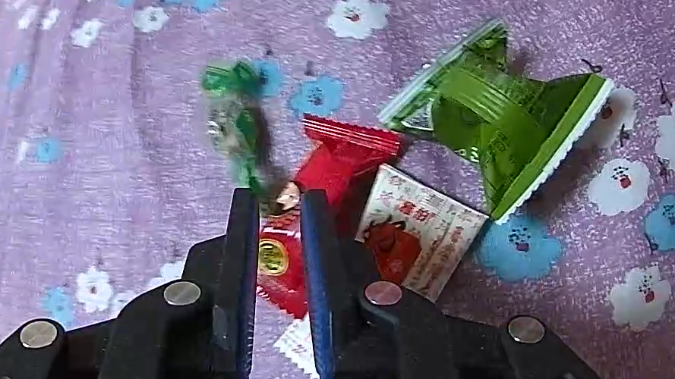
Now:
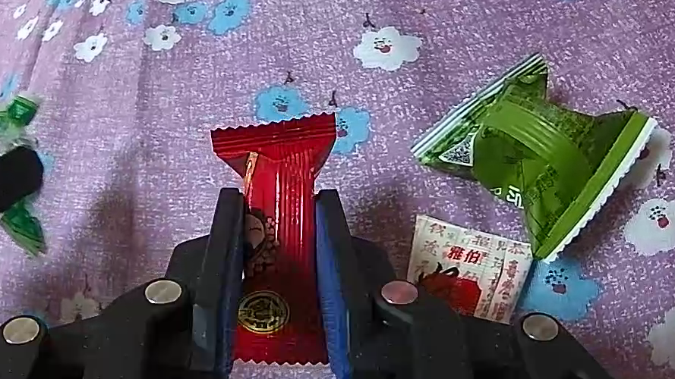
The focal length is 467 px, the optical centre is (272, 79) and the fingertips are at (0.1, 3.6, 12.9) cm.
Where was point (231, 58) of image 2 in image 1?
[215, 34]
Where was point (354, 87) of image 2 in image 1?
[328, 56]
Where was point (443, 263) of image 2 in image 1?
[393, 215]
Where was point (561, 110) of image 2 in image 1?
[513, 76]
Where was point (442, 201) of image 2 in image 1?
[409, 163]
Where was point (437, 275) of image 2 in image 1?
[386, 225]
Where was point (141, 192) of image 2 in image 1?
[139, 167]
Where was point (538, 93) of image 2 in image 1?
[497, 57]
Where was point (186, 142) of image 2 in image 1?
[178, 118]
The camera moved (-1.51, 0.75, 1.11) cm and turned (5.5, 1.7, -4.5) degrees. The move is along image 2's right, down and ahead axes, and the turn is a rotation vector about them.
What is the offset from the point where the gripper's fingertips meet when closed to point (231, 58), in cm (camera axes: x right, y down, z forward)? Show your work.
Same point in image 1: (215, 34)
Lens distortion: small
Without the rotation = (215, 34) rotated by (-5.5, -1.7, 4.5) degrees = (203, 74)
Disparity in x = 203 − 231 = -28 px
Pixels from centre = 203 − 272 = -69 px
Depth = (focal length × move right − pixels from centre × move ahead) ÷ disparity = (467 × (-1.51) − (-69) × 1.11) ÷ (-28) = (-705.17 − (-76.59)) ÷ (-28) = -628.58 ÷ (-28) = 22.4 cm
Right of the camera = (x − centre x) × depth ÷ focal length = (231 − 272) × 22.4 ÷ 467 = -2.0 cm
Down from the camera = (y − centre y) × depth ÷ focal length = (58 − 79) × 22.4 ÷ 467 = -1.0 cm
From the fingertips = (right, down, depth) − fingertips = (-2.0, -1.0, 22.4) − (0.1, 3.6, 12.9) = (-2.1, -4.6, 9.5) cm
Between the fingers? no
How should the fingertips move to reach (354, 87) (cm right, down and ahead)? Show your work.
Same point in image 1: (328, 56)
Lens distortion: small
Without the rotation = (328, 56) rotated by (-5.5, -1.7, 4.5) degrees = (314, 105)
Disparity in x = 314 − 354 = -40 px
Pixels from centre = 314 − 272 = 42 px
Depth = (focal length × move right − pixels from centre × move ahead) ÷ disparity = (467 × (-1.51) − 42 × 1.11) ÷ (-40) = (-705.17 − 46.62) ÷ (-40) = -751.79 ÷ (-40) = 18.8 cm
Right of the camera = (x − centre x) × depth ÷ focal length = (354 − 272) × 18.8 ÷ 467 = 3.3 cm
Down from the camera = (y − centre y) × depth ÷ focal length = (87 − 79) × 18.8 ÷ 467 = 0.3 cm
From the fingertips = (right, down, depth) − fingertips = (3.3, 0.3, 18.8) − (0.1, 3.6, 12.9) = (3.2, -3.3, 5.9) cm
Between the fingers? no
